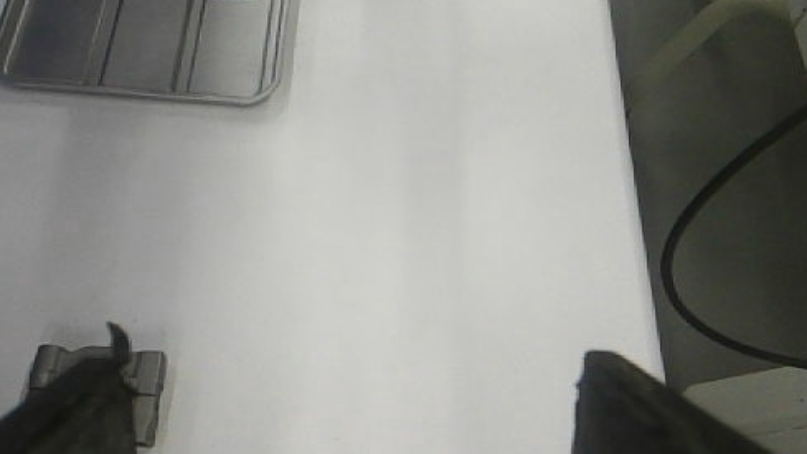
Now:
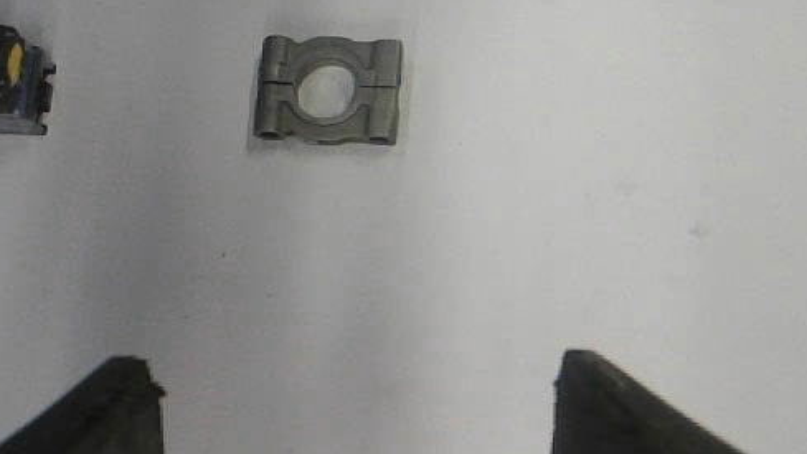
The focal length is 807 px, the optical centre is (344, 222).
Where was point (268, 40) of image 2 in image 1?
[41, 349]
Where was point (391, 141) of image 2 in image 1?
[149, 444]
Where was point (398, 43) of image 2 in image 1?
[160, 354]
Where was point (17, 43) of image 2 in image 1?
out of view
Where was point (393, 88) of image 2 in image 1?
[152, 395]
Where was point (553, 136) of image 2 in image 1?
[293, 438]
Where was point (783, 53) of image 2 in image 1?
[476, 369]
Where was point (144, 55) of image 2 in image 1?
out of view
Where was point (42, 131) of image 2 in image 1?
out of view
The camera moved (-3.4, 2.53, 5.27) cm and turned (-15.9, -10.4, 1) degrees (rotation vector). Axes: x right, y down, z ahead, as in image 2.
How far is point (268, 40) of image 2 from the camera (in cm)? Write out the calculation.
Match in image 1: (41, 349)
Lens distortion: small
Corrected for the turn = (41, 349) rotated by (15.9, 10.4, -1) degrees = (201, 126)
Disparity in y = 126 - 40 = 86 px
Pixels from centre = 126 - 222 = -96 px
Depth = (focal length · move down - pixels from centre · move ahead) / disparity = (807 · 2.53 - (-96) · 5.27) / 86 = (2041.71 - (-505.92)) / 86 = 2547.63 / 86 = 29.6 cm
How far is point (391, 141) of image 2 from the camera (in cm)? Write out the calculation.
Match in image 1: (149, 444)
Lens distortion: small
Corrected for the turn = (149, 444) rotated by (15.9, 10.4, -1) degrees = (306, 213)
Disparity in x = 306 - 391 = -85 px
Pixels from centre = 306 - 344 = -38 px
Depth = (focal length · move right - pixels from centre · move ahead) / disparity = (807 · (-3.4) - (-38) · 5.27) / (-85) = (-2743.8 - (-200.26)) / (-85) = -2543.54 / (-85) = 29.9 cm
